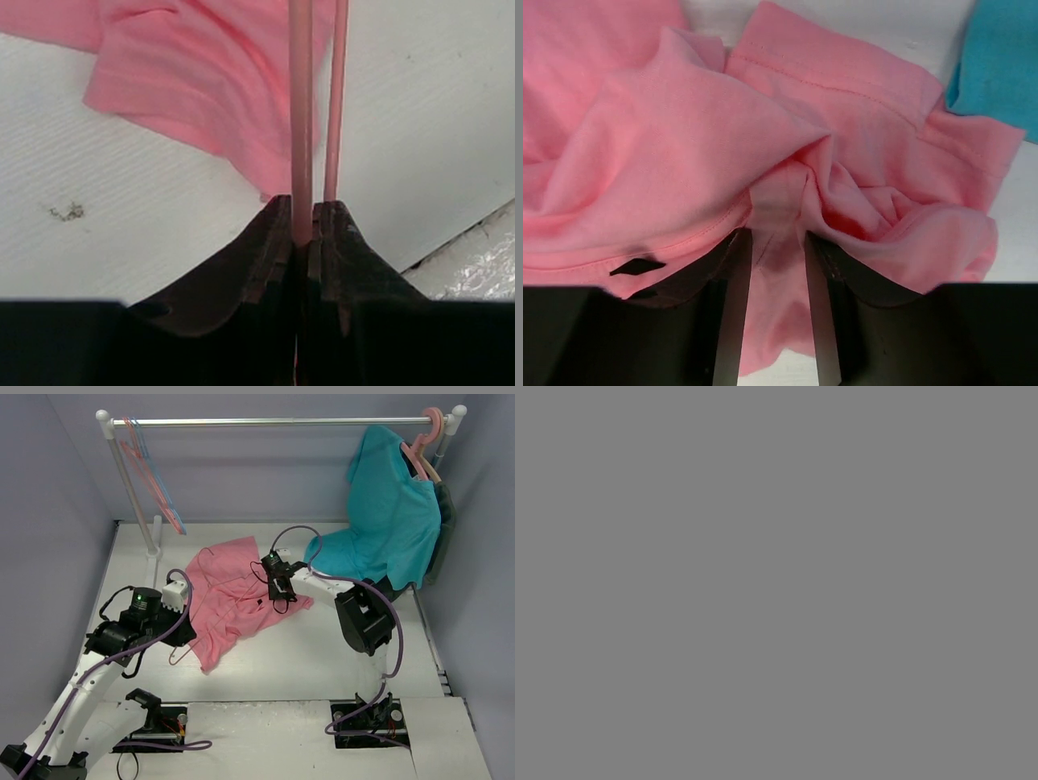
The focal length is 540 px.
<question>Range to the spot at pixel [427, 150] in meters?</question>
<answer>about 0.337 m</answer>
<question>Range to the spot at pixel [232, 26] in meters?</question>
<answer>about 0.287 m</answer>
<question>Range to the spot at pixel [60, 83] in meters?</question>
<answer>about 0.299 m</answer>
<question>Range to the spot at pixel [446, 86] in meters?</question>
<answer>about 0.330 m</answer>
